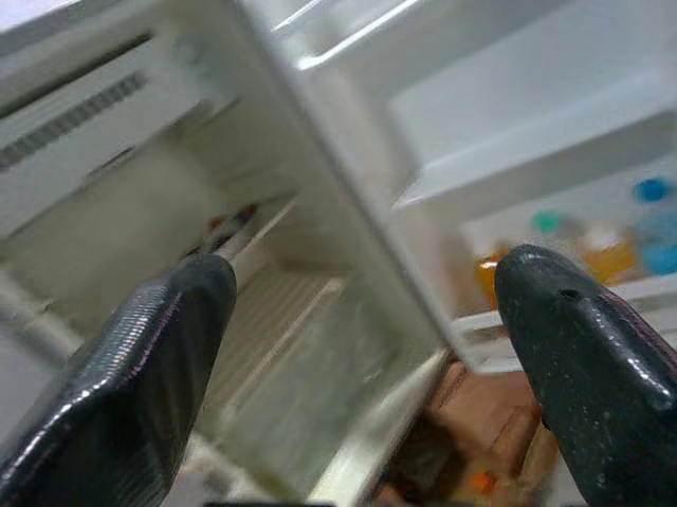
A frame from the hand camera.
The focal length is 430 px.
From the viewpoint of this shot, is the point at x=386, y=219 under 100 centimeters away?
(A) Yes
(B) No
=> A
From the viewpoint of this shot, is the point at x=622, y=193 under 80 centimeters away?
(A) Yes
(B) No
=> A
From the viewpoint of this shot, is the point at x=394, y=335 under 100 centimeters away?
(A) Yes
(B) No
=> A
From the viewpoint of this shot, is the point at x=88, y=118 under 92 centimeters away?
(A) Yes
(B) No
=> A
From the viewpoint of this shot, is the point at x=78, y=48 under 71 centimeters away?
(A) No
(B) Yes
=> B
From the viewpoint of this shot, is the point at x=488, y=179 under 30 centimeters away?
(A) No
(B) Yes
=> A
